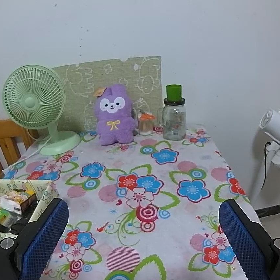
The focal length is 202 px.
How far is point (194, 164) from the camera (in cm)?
56.2
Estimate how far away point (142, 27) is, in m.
0.65
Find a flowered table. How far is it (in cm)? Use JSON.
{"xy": [145, 216], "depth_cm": 40.5}
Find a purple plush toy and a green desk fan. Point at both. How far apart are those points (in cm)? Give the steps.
Purple plush toy: pixel (113, 115), depth ≈ 68.2 cm
Green desk fan: pixel (35, 108), depth ≈ 54.4 cm
Offset across the image ≈ 22.4 cm
Depth offset = 68.2 - 54.4 = 13.8 cm
Straight-line distance = sqrt(offset across the image^2 + depth offset^2) = sqrt(22.4^2 + 13.8^2) = 26.3 cm
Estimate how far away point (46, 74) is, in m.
0.52
